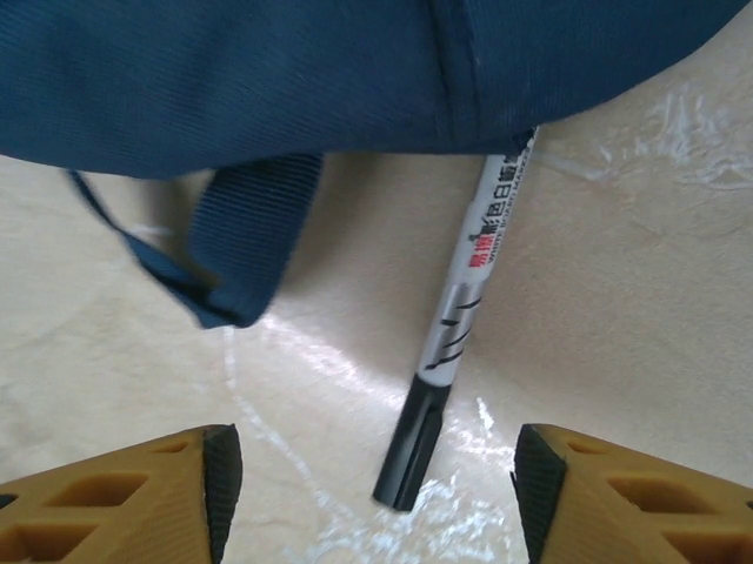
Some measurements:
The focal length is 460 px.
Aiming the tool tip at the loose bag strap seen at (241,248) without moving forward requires 32 mm left and 30 mm up.
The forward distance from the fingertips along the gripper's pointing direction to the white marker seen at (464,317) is 34 mm.
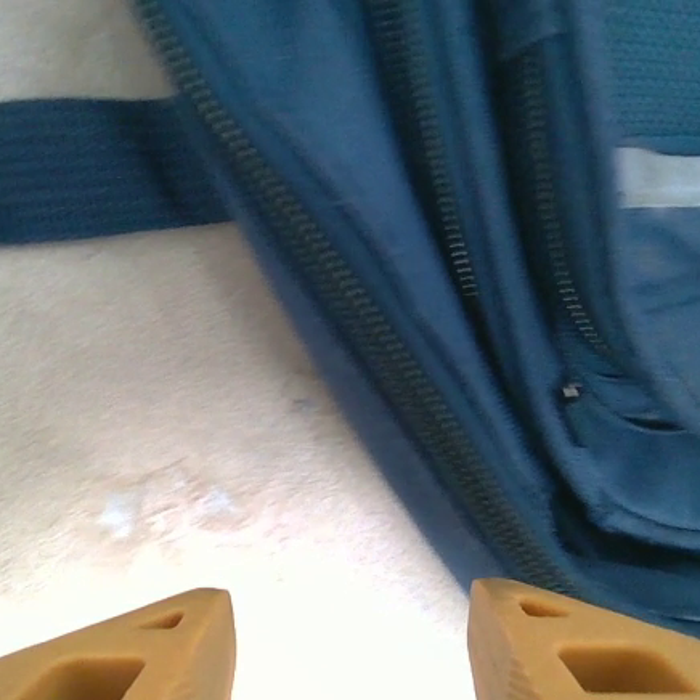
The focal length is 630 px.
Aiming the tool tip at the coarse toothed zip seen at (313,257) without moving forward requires 5 mm left and 48 mm up.
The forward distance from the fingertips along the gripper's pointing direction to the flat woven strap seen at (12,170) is 43 mm.
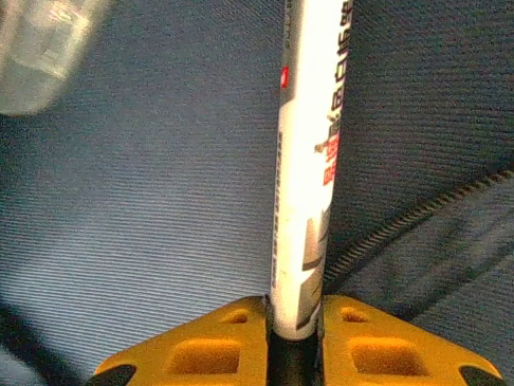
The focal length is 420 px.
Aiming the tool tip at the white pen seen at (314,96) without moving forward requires 2 mm right and 54 mm up.
